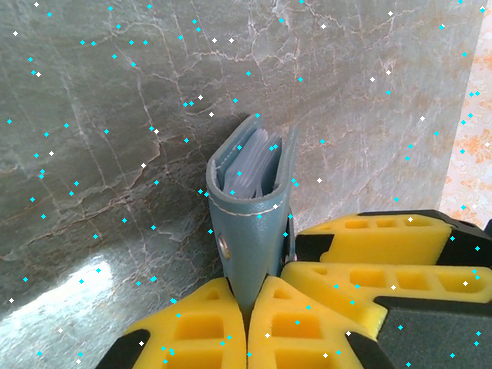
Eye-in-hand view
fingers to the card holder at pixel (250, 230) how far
3.1 centimetres.
